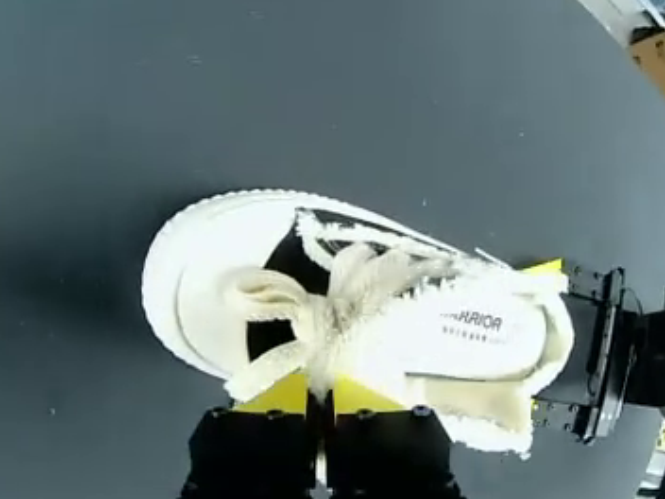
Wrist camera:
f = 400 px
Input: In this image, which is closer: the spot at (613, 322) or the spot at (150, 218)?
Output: spot at (150, 218)
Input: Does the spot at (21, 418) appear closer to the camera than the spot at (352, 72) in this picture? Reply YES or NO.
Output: YES
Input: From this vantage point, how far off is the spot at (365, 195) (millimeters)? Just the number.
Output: 233
